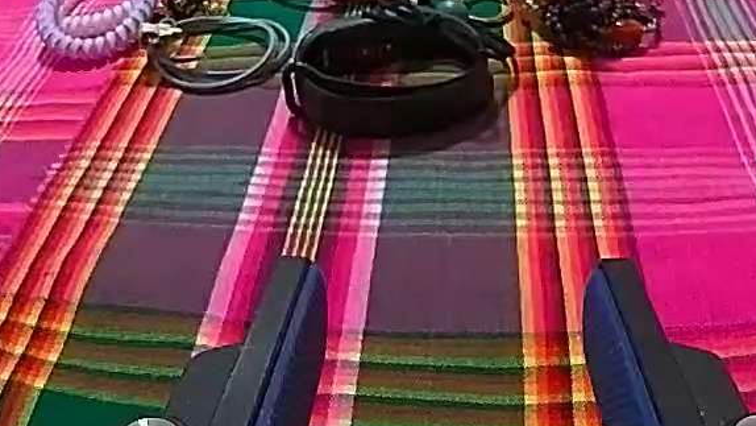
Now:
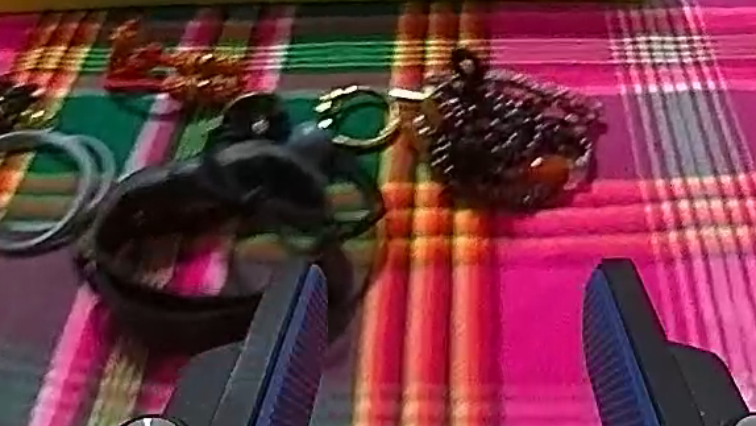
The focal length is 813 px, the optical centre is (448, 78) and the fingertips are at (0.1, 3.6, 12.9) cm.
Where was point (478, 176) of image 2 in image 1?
[580, 31]
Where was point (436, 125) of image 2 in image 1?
out of view
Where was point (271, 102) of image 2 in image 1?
out of view
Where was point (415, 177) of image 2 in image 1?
[531, 40]
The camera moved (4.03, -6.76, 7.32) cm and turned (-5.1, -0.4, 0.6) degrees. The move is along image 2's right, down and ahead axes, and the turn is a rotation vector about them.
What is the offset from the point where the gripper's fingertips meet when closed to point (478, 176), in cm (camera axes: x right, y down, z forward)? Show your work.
Match in image 1: (580, 31)
Lens distortion: small
Corrected for the turn = (580, 31) rotated by (5.1, 0.4, -0.6) degrees = (586, -44)
Disparity in y = -44 - 176 = -220 px
Pixels from centre = -44 - 78 = -122 px
Depth = (focal length × move down - pixels from centre × move ahead) / disparity = (813 × (-6.76) - (-122) × 7.32) / (-220) = (-5495.88 - (-893.04)) / (-220) = -4602.84 / (-220) = 20.9 cm
Right of the camera = (x - centre x) × depth / focal length = (478 - 448) × 20.9 / 813 = 0.8 cm
Down from the camera = (y - centre y) × depth / focal length = (176 - 78) × 20.9 / 813 = 2.5 cm
From the fingertips = (right, down, depth) - fingertips = (0.8, 2.5, 20.9) - (0.1, 3.6, 12.9) = (0.7, -1.1, 8.0) cm
Would the fingertips close on that exact spot? no
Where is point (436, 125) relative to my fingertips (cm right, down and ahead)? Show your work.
Match in image 1: out of view, so can't triangulate
Estimated depth ≈ 21.7 cm
Right of the camera = (x - centre x) × depth / focal length = (436 - 448) × 21.7 / 813 = -0.3 cm
Down from the camera = (y - centre y) × depth / focal length = (125 - 78) × 21.7 / 813 = 1.3 cm
From the fingertips = (right, down, depth) - fingertips = (-0.3, 1.3, 21.7) - (0.1, 3.6, 12.9) = (-0.4, -2.3, 8.8) cm
Would the fingertips close on that exact spot? no
